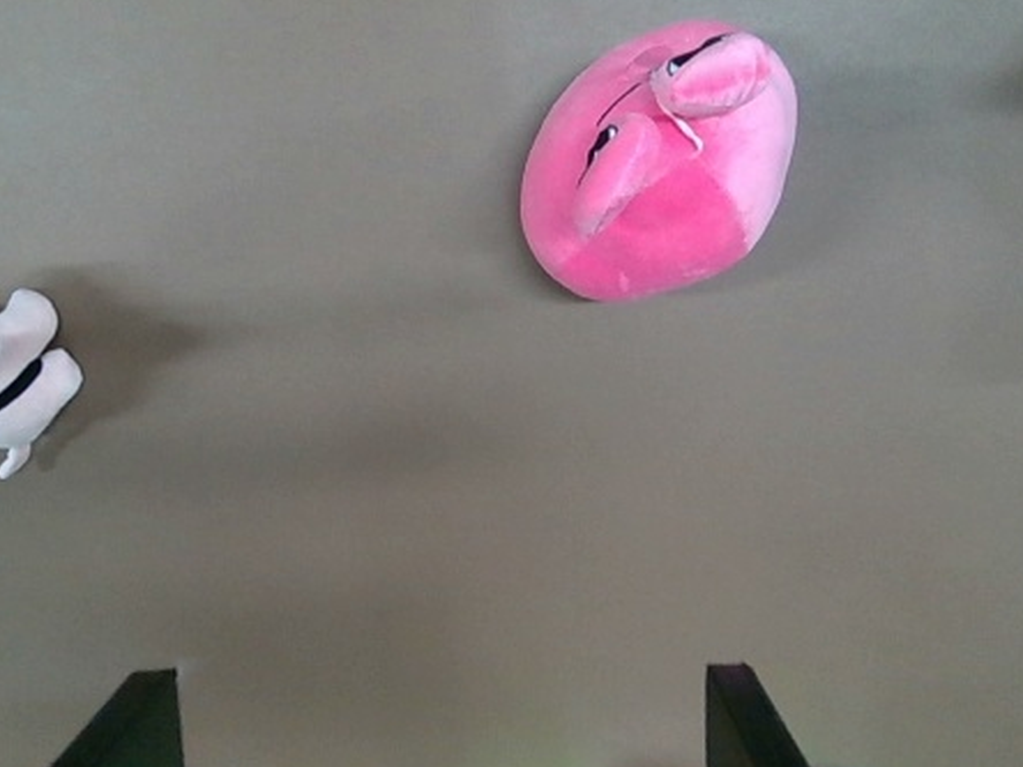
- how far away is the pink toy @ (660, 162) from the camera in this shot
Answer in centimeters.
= 47.4
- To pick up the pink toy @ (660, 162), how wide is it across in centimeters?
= 14.7
